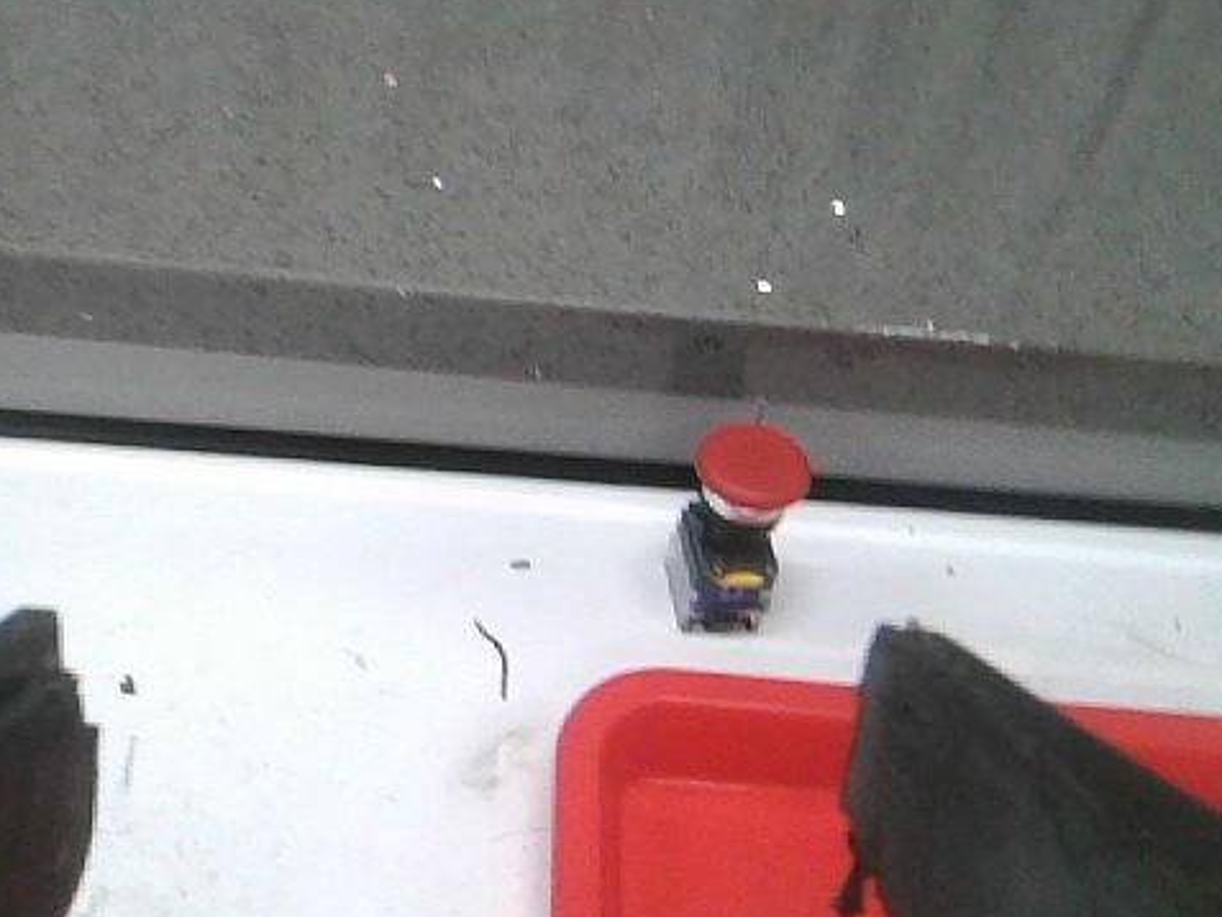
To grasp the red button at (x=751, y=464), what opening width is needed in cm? Maybe 3.7 centimeters.
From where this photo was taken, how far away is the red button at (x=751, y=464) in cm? Roughly 42.1 centimeters.
